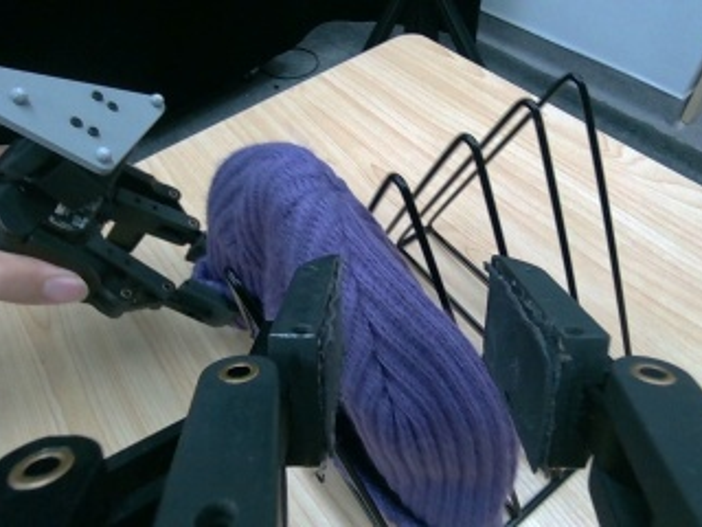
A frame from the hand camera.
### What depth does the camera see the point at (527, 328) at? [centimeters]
Roughly 8.1cm from the viewpoint.

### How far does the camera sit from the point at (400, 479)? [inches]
It's 6.6in away.

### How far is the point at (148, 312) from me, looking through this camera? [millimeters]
362mm from the camera.

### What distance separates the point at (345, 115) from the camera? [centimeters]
Roughly 48.0cm from the viewpoint.

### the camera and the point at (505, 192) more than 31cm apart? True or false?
true

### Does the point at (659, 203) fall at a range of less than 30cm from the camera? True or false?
false

